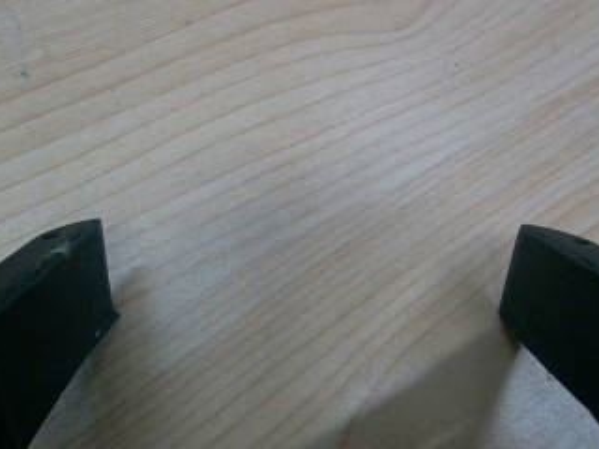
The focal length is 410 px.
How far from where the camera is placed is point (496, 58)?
15.5cm

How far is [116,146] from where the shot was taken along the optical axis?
0.124 meters

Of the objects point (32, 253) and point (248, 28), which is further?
point (248, 28)

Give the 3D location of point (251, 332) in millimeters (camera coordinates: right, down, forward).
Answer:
(-13, 30, 111)

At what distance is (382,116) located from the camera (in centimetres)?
14.0

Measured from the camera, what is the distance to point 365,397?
0.109m

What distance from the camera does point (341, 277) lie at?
0.119 meters

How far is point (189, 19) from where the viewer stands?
0.146m

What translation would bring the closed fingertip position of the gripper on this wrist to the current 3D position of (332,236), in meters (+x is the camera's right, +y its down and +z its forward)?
(0.008, -0.003, 0.010)

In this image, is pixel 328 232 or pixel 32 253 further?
pixel 328 232

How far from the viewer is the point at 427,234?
127mm

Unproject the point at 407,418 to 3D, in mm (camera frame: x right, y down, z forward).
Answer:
(28, 51, 110)

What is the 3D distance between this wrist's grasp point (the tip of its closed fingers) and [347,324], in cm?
2.5

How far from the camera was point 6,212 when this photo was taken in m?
0.112

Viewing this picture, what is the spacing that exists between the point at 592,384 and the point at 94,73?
0.158m

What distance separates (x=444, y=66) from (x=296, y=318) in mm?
106

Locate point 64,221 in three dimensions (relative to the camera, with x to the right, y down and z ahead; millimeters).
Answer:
(-70, -1, 114)

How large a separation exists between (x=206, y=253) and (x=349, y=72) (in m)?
0.081

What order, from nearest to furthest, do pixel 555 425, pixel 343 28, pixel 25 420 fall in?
pixel 25 420, pixel 555 425, pixel 343 28

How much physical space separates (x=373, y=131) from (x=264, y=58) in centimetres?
4.6

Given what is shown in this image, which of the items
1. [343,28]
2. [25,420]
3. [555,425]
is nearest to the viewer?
[25,420]

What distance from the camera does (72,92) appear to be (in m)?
0.129

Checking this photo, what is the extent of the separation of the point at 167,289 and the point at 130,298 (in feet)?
0.035

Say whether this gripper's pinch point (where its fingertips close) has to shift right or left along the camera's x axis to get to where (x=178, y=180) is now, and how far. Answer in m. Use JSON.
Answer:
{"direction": "left", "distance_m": 0.039}

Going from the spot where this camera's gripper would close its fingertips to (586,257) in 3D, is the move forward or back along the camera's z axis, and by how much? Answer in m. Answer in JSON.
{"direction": "back", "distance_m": 0.033}

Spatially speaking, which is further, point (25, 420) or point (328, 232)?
point (328, 232)

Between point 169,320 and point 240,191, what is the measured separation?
0.043 m
